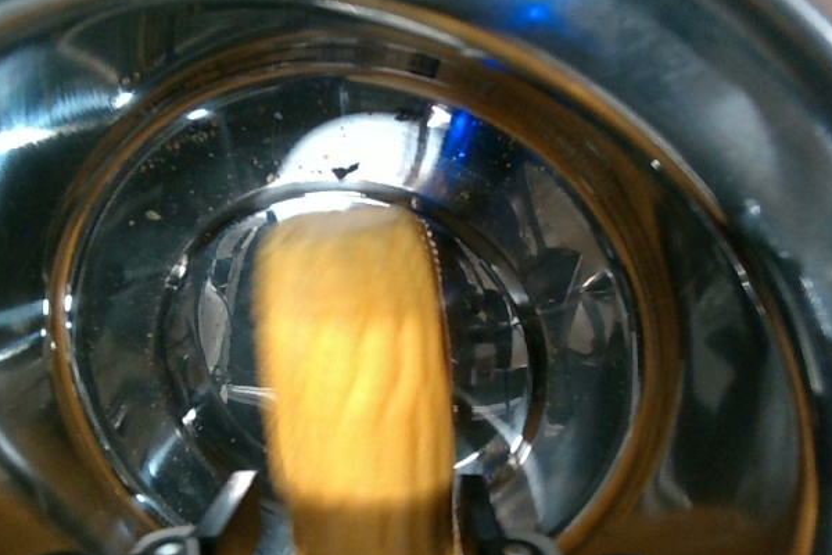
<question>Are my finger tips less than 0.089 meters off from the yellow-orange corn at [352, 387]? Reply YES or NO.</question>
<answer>YES</answer>
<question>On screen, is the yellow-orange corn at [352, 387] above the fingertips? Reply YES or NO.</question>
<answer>YES</answer>
